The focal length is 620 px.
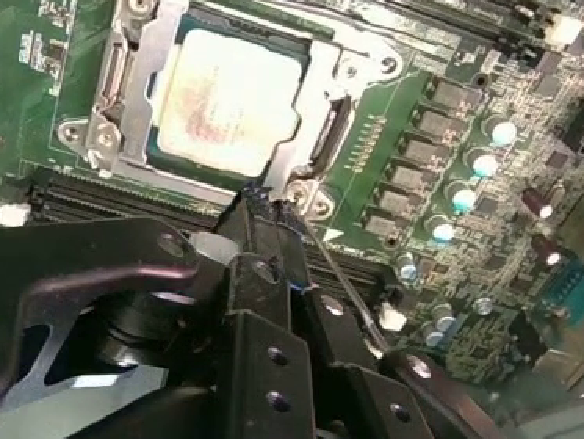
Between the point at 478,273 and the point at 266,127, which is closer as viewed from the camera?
the point at 266,127

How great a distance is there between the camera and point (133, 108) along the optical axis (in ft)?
0.664

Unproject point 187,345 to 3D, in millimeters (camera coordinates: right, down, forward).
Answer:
(-19, 23, 109)

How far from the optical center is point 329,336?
0.370 feet

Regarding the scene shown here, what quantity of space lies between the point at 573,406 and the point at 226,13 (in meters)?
0.184

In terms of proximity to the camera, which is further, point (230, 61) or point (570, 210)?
point (570, 210)

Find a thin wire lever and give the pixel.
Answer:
(362, 314)

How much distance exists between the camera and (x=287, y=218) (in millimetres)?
155

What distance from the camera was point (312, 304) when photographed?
0.402ft

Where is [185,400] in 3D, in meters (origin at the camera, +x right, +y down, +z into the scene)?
(-0.014, 0.024, 0.082)

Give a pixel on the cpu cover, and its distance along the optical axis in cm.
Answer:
(323,149), 22.1 cm

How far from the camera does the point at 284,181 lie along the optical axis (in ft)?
0.724

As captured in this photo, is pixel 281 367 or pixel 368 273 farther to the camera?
pixel 368 273

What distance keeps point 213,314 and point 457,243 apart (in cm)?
16.1

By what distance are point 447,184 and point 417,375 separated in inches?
5.16

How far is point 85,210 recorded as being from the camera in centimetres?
22.2

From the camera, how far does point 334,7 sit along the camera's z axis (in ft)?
0.656

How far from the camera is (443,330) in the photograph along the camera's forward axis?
0.267m

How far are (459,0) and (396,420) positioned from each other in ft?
0.498
